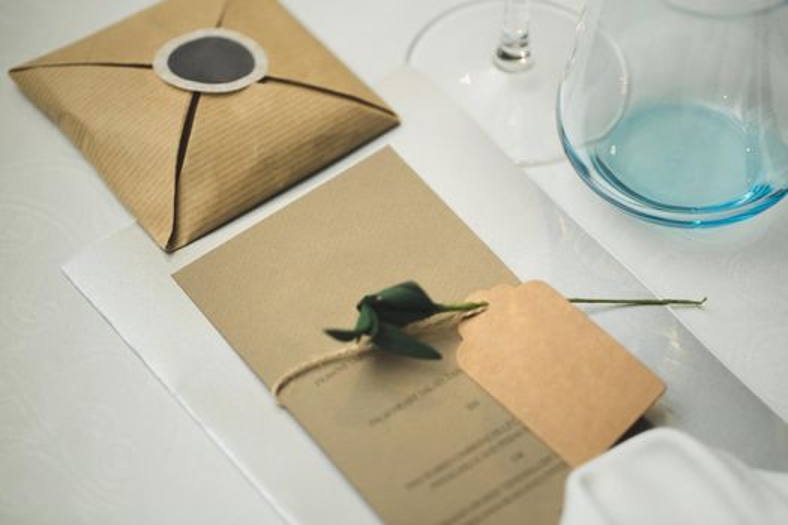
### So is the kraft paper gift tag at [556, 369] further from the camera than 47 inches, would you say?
no

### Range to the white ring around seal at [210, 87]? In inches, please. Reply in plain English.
The camera is 24.3 inches from the white ring around seal at [210, 87].

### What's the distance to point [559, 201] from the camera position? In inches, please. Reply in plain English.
Around 24.4 inches.

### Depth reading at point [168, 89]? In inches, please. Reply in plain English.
Estimated at 24.4 inches.

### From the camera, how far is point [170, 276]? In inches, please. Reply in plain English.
That's 23.4 inches.

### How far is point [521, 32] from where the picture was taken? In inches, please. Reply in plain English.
Somewhere near 25.7 inches.

